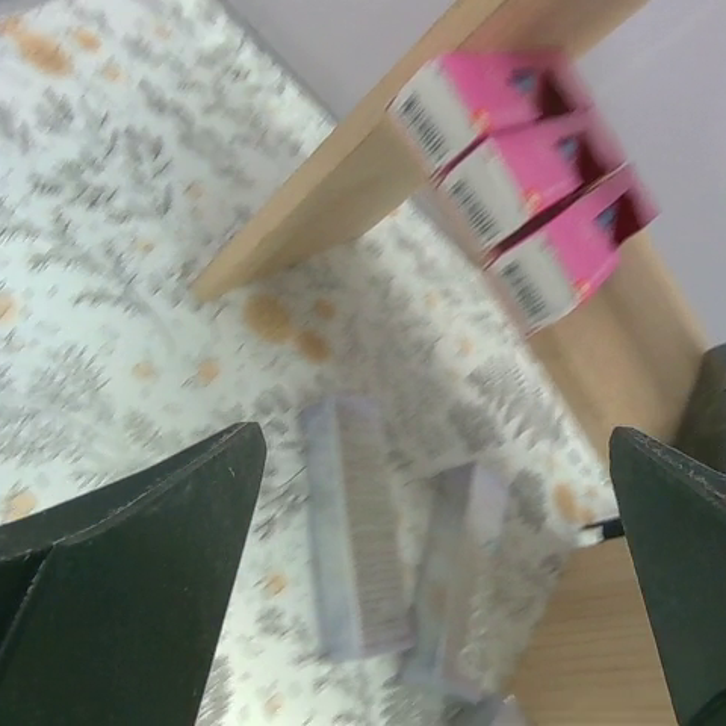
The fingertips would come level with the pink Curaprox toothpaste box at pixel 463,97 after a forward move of 0.149 m.
